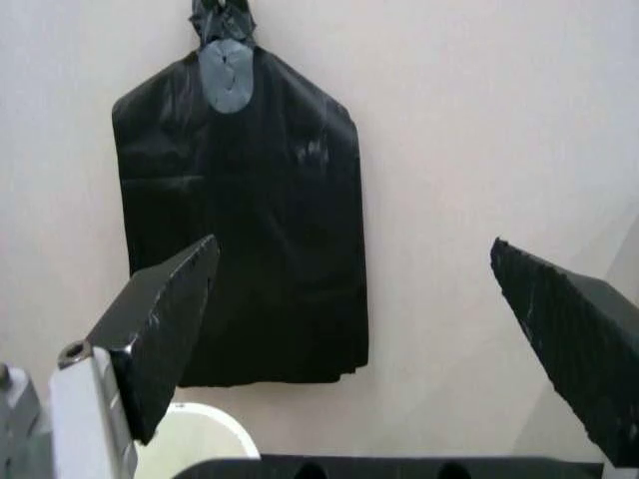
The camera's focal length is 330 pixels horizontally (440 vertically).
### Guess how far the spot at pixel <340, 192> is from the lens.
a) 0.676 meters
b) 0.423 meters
b

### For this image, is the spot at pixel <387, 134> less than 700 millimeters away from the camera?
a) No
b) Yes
b

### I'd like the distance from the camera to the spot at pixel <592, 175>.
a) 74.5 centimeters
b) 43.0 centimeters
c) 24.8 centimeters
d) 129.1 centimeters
b

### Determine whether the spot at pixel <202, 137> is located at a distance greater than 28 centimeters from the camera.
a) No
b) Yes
b

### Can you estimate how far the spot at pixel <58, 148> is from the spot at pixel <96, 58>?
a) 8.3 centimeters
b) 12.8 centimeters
b

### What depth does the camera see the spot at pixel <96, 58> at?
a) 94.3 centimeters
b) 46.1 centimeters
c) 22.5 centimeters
b

